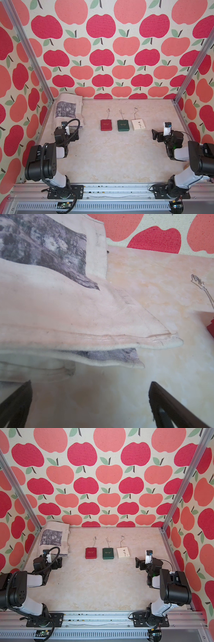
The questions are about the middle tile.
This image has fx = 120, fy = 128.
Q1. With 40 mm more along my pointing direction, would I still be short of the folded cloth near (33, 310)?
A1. no

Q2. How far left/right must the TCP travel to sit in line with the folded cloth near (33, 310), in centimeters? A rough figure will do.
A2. left 4 cm

